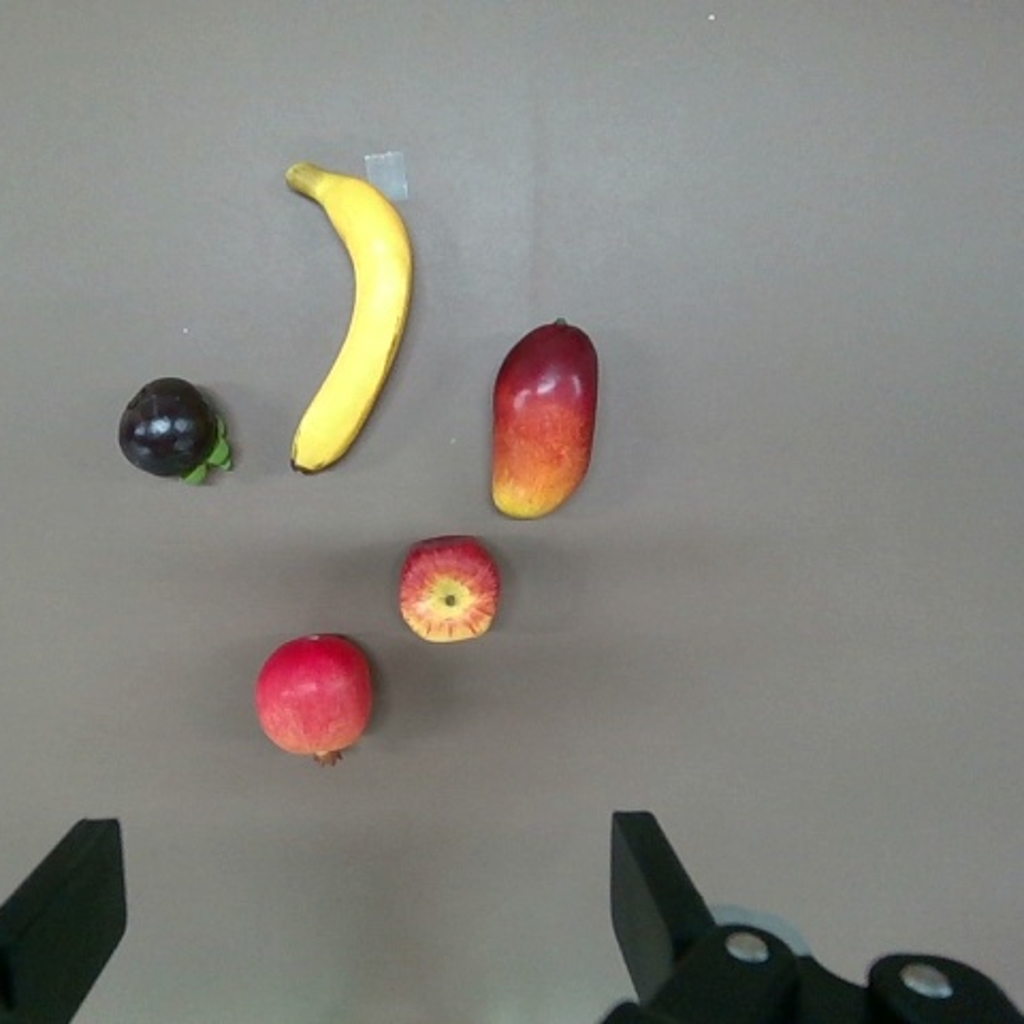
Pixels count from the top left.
If the aim is to nudge the banana so it ends up further from the fruit at (549, 374), should the gripper contact the banana on its right or left side from the camera's perspective?
A) left
B) right
B) right
A lid slides in horizontally and hides the banana only after hiding the fruit at (549, 374). From which side of the image does it enter: right or left?
A) right
B) left
A) right
